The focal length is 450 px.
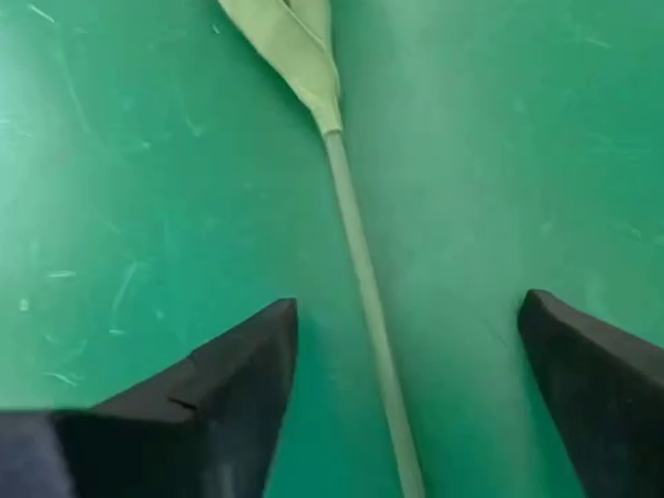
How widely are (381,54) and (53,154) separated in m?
0.098

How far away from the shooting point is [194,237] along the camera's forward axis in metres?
0.118

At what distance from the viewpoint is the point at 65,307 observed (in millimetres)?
118

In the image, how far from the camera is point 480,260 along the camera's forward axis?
4.25 inches

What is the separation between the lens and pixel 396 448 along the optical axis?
9.7 centimetres

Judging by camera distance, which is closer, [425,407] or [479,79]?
[425,407]

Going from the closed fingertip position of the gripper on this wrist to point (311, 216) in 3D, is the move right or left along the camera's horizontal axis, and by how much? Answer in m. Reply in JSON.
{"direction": "left", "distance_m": 0.023}

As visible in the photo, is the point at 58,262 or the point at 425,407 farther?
the point at 58,262

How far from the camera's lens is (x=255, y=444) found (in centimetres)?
7.9

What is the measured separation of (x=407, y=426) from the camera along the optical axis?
98 mm

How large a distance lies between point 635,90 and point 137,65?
0.143 meters

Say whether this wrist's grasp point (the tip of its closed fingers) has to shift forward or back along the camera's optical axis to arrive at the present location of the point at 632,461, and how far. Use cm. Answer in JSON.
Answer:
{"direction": "back", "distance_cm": 4.2}

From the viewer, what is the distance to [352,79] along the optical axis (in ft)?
0.416

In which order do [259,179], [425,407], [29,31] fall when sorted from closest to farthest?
[425,407], [259,179], [29,31]

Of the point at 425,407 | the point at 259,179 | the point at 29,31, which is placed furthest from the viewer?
the point at 29,31

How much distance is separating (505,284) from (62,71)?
0.143 metres

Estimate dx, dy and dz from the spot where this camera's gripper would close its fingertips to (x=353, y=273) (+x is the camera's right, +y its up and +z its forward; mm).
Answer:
(-13, 11, 1)

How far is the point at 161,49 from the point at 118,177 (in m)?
0.042

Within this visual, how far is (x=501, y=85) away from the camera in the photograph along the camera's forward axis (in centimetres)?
12.2

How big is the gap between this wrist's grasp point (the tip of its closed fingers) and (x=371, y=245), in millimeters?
20

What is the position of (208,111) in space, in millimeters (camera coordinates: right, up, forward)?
(-35, 39, 128)

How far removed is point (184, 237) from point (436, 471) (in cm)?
8.3

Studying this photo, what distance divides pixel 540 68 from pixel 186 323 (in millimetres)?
117

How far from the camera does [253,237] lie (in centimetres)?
11.5

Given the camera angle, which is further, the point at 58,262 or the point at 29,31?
the point at 29,31

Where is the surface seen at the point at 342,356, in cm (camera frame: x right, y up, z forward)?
(0.3, -2.5, 10.4)

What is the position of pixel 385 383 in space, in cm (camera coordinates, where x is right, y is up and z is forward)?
(1.2, -3.1, 10.1)
